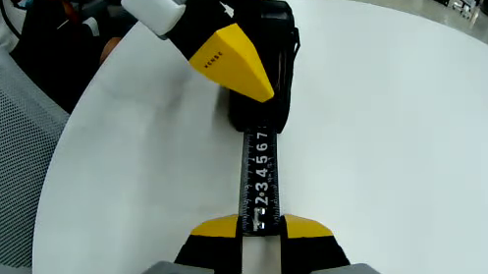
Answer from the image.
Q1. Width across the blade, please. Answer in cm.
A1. 2.3 cm

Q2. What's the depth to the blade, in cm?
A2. 13.3 cm

